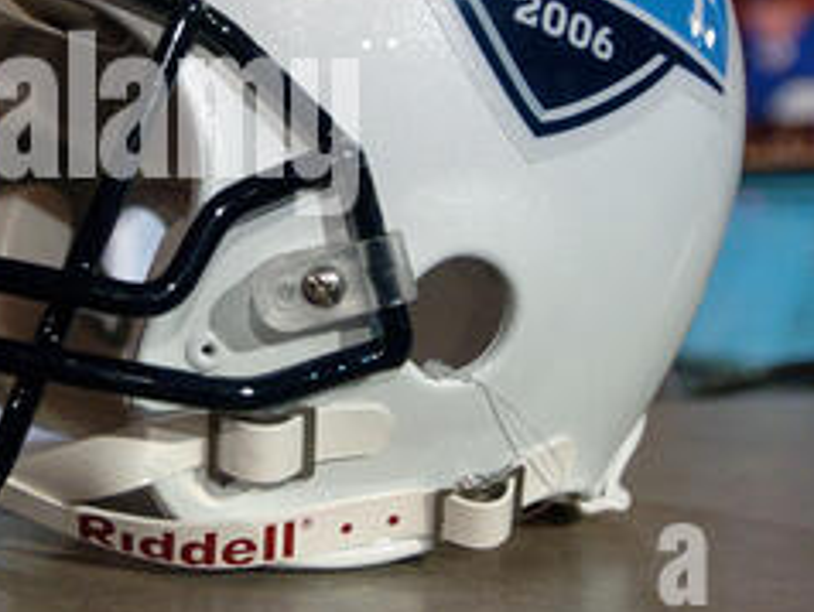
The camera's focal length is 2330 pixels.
Along the viewing direction, how far away is the riddell logo located at (x=196, y=545) (cm)? No need to be exact.
=> 65 cm.
depth of the point at (x=552, y=29)
(Unit: cm) No need to be exact.
=> 68 cm.
how far apart the white football helmet located at (x=299, y=131) and the riddell logo located at (x=196, y=545)
(Unit: cm) No need to be exact.
=> 12 cm.
Assess if the point at (x=29, y=200) is at a larger distance from the camera than the point at (x=343, y=326). Write 1 for yes and 0 for no.
=> 1
